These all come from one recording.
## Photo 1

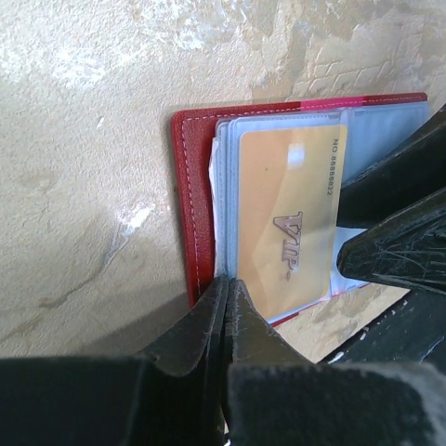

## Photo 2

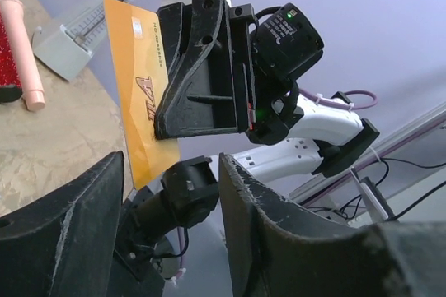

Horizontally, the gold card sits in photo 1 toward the right.
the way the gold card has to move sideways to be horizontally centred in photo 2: right.
